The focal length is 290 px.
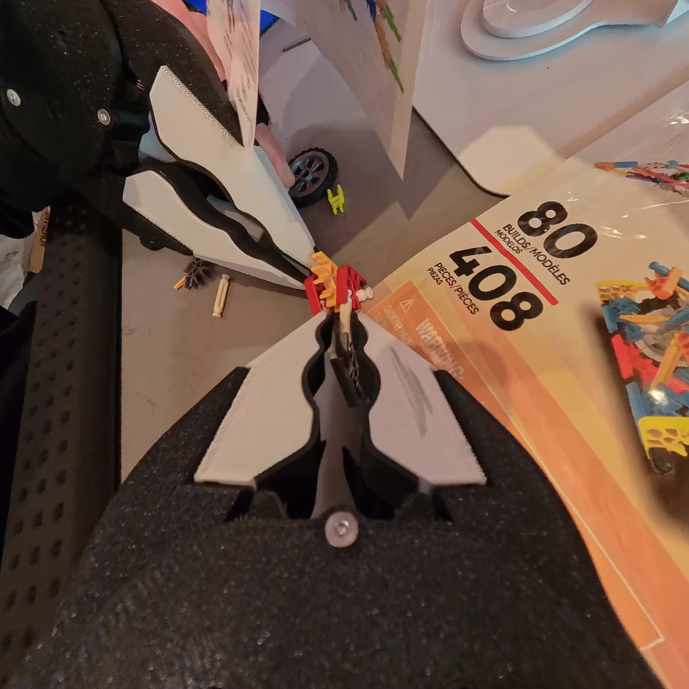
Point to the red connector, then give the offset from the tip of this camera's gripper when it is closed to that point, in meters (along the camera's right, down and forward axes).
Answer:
[351,283], offset (0.003, -0.017, 0.000)

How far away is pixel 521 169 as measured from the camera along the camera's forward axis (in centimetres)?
14.5

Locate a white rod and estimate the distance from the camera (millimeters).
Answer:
(345,317), 147 millimeters

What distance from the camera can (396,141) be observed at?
0.134 m

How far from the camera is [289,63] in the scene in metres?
0.257

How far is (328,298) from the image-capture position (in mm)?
152

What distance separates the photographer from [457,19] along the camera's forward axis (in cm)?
18.8

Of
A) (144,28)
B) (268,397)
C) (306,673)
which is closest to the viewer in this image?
(306,673)

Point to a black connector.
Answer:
(351, 369)

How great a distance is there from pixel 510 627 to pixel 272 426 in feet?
0.189

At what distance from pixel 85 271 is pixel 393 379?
318 millimetres

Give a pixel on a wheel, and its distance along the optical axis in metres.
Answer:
[313,177], 0.199 metres

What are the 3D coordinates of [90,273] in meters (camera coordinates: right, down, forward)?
(-0.234, -0.066, 0.266)

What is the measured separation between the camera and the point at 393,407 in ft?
0.267

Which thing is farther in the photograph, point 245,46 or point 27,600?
point 27,600

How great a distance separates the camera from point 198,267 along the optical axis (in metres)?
0.227

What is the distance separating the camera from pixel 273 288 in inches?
7.67

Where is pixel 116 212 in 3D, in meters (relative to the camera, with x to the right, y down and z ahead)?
(-0.118, -0.068, 0.150)

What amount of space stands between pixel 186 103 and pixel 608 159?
185 millimetres

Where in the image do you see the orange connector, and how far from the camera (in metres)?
(324, 276), 0.148 metres

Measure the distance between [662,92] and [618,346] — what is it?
0.121 m

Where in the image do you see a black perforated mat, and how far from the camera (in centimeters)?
[56, 373], 23.2 centimeters

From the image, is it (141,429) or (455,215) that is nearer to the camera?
(455,215)
